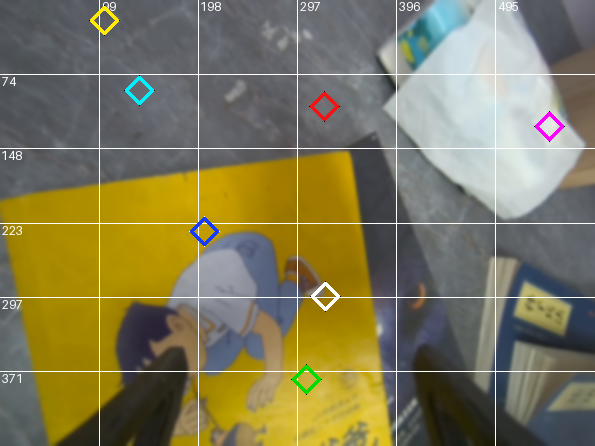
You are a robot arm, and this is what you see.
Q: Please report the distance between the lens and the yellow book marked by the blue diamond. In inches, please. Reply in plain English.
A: The z-distance from the camera to the yellow book marked by the blue diamond is 4.4 inches.
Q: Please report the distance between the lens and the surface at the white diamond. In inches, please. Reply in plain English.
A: Along the camera's viewing axis, the surface at the white diamond is 4.9 inches out.
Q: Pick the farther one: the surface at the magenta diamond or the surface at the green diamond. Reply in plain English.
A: In this photo, of the surface at the magenta diamond and the surface at the green diamond, the more distant one is the surface at the magenta diamond.
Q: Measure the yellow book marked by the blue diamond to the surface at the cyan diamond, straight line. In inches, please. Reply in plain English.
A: Measured in 3D, the distance from the yellow book marked by the blue diamond to the surface at the cyan diamond is 3.2 inches.
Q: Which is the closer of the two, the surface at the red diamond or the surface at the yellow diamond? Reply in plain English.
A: Of the surface at the red diamond and the surface at the yellow diamond, the camera is closer to the surface at the yellow diamond.
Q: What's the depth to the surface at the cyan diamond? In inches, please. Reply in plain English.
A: From the lens, the surface at the cyan diamond is about 5.1 inches away.
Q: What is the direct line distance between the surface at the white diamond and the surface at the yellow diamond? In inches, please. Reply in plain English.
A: The distance from the surface at the white diamond to the surface at the yellow diamond is 6.7 inches.
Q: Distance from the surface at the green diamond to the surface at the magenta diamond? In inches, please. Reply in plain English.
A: Between the surface at the magenta diamond and the surface at the green diamond, the distance is 8.8 inches.
